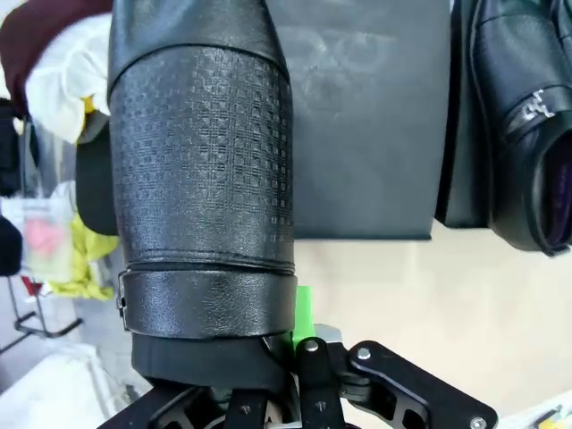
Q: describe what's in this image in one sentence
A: A black gripper is holding a black leather shoe with a woven-texture upper, with a dark flat box or board and another black shoe behind it and assorted clothing-like items on the left.
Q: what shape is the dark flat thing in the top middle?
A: Rectangular
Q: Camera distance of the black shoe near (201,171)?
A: 3in.
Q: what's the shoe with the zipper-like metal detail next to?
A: A dark flat box or board
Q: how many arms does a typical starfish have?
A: Five
